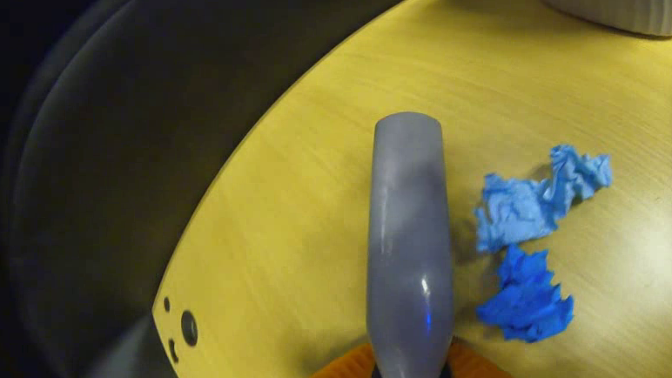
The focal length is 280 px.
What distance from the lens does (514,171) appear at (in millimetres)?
139

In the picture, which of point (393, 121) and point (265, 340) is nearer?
point (393, 121)

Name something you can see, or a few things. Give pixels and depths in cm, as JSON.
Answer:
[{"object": "grey plastic broom", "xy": [408, 246], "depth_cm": 9.7}]

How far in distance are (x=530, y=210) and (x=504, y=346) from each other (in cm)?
8.3

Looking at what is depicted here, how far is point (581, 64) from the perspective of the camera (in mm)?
135

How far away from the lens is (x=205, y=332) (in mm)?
251

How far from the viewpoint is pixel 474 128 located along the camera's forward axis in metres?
0.17

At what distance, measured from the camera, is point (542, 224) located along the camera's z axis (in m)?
0.11

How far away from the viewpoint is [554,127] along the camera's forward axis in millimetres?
134

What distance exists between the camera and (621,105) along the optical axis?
10.5 cm

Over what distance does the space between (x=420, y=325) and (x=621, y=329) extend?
113 mm

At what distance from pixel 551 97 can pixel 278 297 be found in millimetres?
265

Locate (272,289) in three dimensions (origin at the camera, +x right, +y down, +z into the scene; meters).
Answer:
(-0.056, 0.089, 0.209)

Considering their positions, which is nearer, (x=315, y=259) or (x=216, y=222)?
(x=315, y=259)

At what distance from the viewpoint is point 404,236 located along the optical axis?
0.324ft

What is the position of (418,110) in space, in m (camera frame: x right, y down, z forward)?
(0.060, -0.070, 0.200)

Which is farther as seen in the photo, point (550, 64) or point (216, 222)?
point (216, 222)
